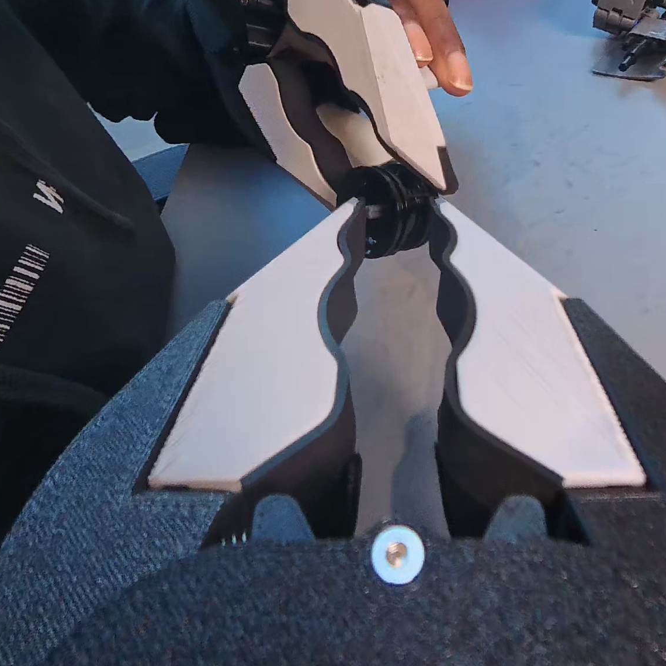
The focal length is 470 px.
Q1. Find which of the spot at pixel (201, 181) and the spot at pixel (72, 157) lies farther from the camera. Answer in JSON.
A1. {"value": "spot at pixel (201, 181)"}

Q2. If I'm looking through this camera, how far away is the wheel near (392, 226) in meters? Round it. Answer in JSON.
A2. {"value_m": 0.14}

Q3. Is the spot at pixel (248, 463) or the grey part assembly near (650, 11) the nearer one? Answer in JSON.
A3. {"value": "spot at pixel (248, 463)"}

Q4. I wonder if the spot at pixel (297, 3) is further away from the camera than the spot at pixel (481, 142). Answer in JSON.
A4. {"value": false}

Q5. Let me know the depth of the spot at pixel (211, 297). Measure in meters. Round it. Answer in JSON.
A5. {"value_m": 0.28}

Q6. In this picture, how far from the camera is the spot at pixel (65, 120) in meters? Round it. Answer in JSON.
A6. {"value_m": 0.26}

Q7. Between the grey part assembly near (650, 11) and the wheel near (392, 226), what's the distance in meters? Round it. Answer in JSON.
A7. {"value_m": 0.22}

